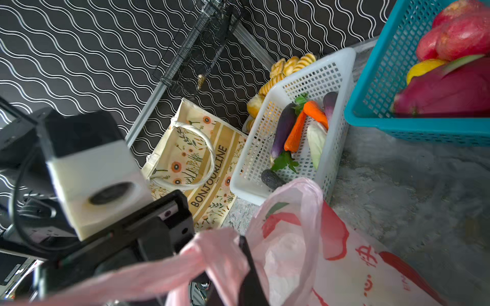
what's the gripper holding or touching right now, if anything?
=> a thin pinkish-white plastic bag
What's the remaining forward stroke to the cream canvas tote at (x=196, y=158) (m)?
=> ~0.393 metres
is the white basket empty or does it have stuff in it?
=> has stuff in it, vegetables
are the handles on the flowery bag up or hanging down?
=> hanging down over the front
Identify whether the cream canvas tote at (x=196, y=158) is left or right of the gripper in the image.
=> left
